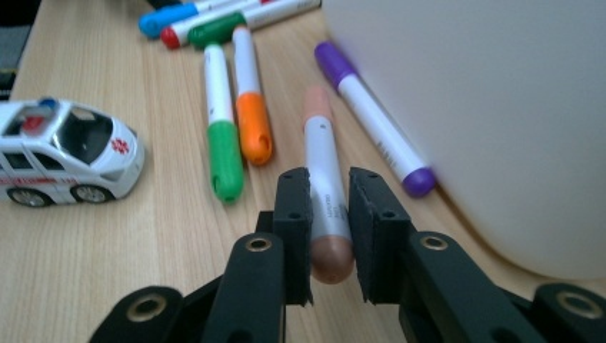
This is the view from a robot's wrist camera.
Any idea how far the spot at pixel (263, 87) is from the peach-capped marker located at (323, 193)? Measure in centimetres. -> ~13.0 centimetres
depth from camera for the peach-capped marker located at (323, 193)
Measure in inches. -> The camera is 4.2 inches from the peach-capped marker located at (323, 193).
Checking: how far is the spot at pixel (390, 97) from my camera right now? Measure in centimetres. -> Roughly 17.3 centimetres.
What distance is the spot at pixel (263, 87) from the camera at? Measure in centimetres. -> Depth: 21.4 centimetres.
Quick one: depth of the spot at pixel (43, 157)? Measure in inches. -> The spot at pixel (43, 157) sits about 5.1 inches away.
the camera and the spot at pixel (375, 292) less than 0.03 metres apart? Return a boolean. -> False
